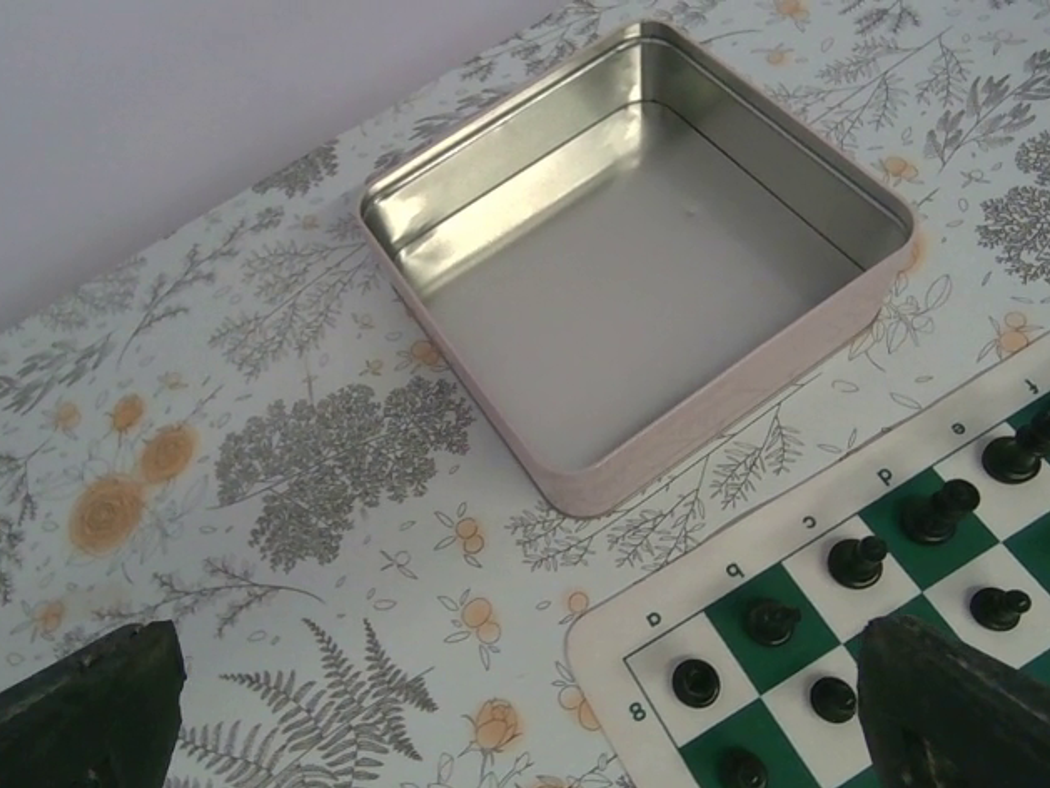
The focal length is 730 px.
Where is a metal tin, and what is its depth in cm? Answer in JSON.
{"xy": [643, 249], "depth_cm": 36.6}
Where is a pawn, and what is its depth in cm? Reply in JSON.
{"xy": [997, 605], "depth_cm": 25.8}
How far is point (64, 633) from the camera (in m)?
0.334
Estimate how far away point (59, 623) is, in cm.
33.7
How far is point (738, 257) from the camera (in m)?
0.352
